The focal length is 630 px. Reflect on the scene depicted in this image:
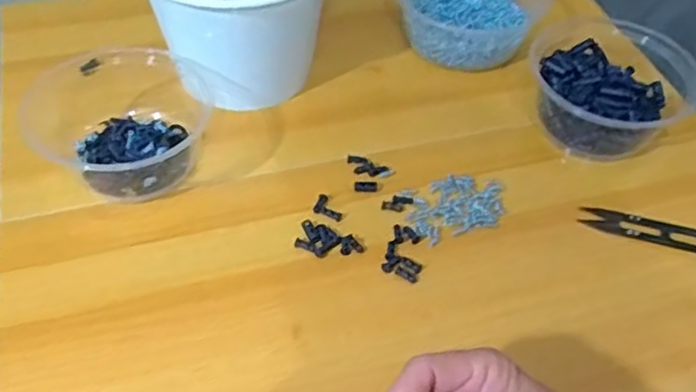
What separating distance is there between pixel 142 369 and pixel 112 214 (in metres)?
0.133

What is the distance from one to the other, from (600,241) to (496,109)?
6.08 inches

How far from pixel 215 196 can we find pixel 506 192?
0.731 ft

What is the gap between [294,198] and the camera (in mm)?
486

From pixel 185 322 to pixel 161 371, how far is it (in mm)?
37

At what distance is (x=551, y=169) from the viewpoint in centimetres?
52.2

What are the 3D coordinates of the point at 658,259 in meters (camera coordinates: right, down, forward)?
(0.223, 0.047, 0.455)

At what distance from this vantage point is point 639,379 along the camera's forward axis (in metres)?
0.396

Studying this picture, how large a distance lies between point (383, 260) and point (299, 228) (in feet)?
0.217

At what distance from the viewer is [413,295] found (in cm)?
43.2

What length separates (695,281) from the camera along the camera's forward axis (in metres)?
0.446

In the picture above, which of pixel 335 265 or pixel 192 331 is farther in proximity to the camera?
pixel 335 265

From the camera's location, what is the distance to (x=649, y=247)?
46.2 centimetres

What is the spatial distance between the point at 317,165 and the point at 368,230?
7.8 cm

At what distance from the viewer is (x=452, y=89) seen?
577 millimetres

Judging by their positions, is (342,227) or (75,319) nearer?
(75,319)

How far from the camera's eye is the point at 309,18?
518mm

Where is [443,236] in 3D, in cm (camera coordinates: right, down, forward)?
(7.0, 3.2, 46.5)

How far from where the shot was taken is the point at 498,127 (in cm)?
55.0

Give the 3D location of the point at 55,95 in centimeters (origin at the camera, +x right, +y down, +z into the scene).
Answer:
(-25.0, -8.3, 55.7)

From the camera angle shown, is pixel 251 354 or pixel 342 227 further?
pixel 342 227
